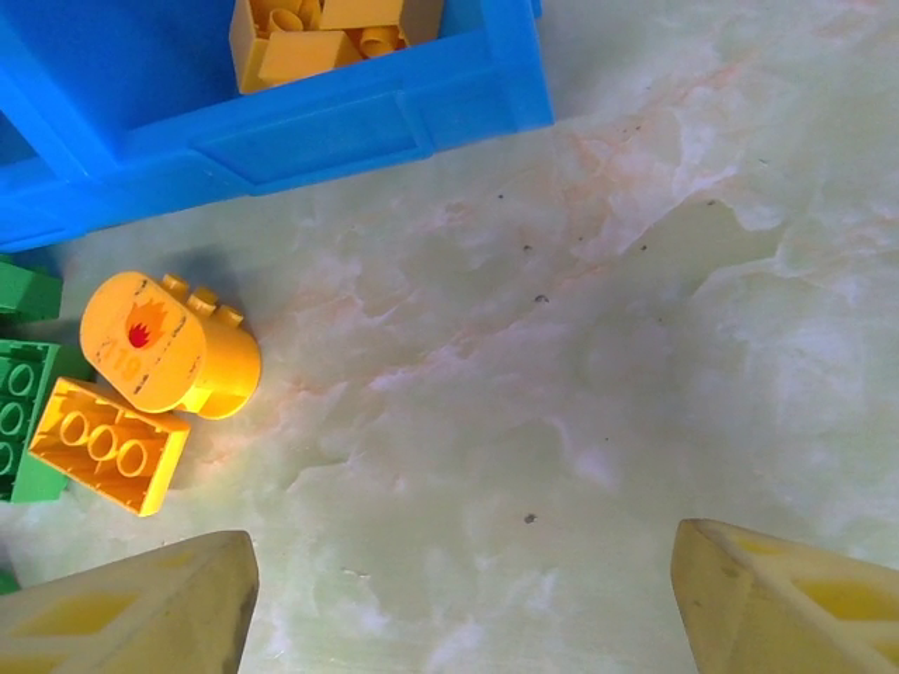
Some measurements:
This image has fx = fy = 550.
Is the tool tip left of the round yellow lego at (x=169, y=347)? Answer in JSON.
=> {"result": false}
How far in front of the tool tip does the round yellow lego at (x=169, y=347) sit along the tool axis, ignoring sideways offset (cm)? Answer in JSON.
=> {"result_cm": 10.2}
